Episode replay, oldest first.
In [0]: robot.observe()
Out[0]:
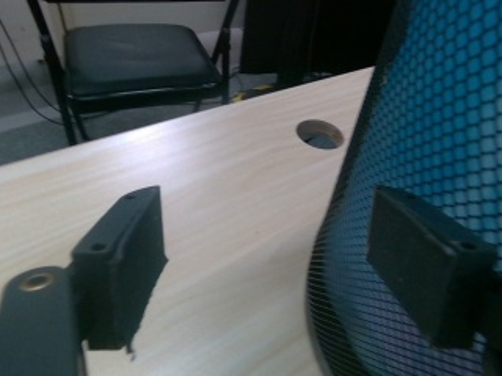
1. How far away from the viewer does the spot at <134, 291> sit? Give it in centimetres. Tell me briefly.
It's roughly 7.7 cm from the lens.
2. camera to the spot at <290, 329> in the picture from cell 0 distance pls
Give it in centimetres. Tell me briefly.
It's about 20.4 cm away.
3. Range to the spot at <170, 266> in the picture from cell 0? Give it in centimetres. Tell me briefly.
I'd estimate 22.1 cm.
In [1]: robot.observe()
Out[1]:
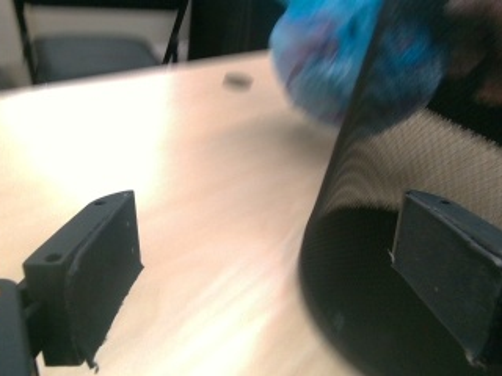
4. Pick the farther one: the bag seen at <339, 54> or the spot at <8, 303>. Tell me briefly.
The bag seen at <339, 54>.
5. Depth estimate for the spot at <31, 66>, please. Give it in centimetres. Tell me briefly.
Somewhere near 92.3 cm.
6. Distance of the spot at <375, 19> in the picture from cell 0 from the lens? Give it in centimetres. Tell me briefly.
Depth: 130.3 cm.
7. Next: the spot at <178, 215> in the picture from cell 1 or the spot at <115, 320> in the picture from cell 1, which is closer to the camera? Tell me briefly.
The spot at <115, 320> in the picture from cell 1.
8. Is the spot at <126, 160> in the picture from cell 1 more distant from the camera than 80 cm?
No
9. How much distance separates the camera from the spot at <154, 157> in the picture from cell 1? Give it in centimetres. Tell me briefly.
37.4 cm, roughly.
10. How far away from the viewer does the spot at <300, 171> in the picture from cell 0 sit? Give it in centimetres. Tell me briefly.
Roughly 30.5 cm from the viewpoint.
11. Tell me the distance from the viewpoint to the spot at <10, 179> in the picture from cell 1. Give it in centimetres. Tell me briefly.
Approximately 30.8 cm.
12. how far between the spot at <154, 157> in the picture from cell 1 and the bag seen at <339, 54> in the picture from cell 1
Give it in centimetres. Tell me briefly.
Somewhere around 21.6 cm.
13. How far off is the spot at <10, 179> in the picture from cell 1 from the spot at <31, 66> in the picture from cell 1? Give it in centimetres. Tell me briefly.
That's roughly 80.2 cm.
